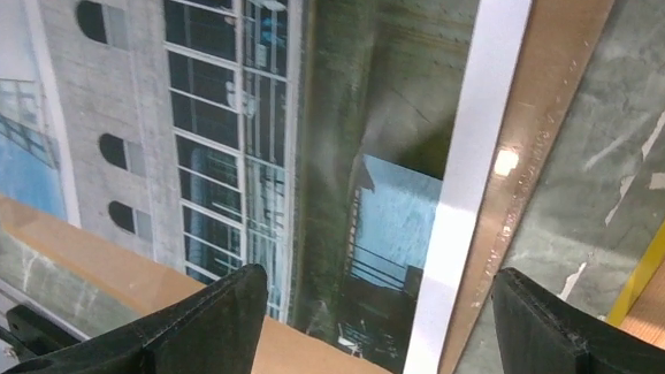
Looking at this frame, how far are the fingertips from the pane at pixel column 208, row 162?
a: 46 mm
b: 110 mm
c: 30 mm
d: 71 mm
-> b
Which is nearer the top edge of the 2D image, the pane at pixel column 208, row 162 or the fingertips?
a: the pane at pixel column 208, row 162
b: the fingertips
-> a
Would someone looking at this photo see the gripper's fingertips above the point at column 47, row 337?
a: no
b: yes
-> b
